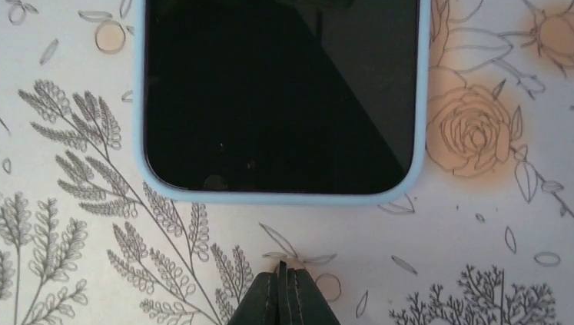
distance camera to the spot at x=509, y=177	98 mm.
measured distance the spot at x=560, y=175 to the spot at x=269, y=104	88 mm.
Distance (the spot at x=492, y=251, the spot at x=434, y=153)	34 mm.
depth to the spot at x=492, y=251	97 mm.
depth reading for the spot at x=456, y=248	97 mm.
